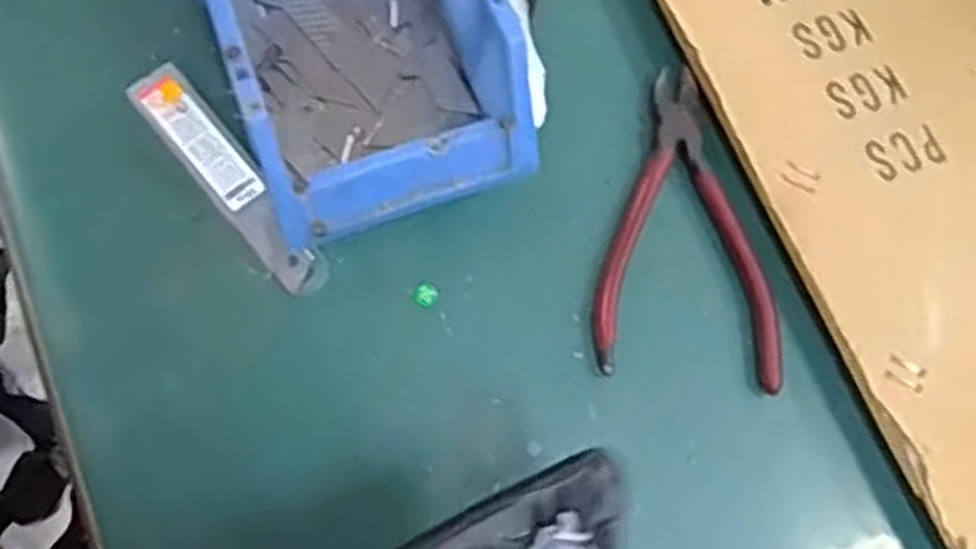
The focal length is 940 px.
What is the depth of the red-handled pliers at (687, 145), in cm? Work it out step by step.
Edges: (666, 67), (775, 393)
Physical span parallel to the image plane ≈ 15.9 cm
Span in the image = √((775 − 666)² + (393 − 67)²) = 344 px
Distance from the camera = focal length × physical span / span in the image = 940 × 15.9 / 344 = 43.4 cm
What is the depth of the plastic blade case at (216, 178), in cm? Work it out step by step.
Edges: (146, 74), (320, 288)
Physical span parallel to the image plane ≈ 12.6 cm
Span in the image = √((320 − 146)² + (288 − 74)²) = 276 px
Distance from the camera = focal length × physical span / span in the image = 940 × 12.6 / 276 = 42.9 cm
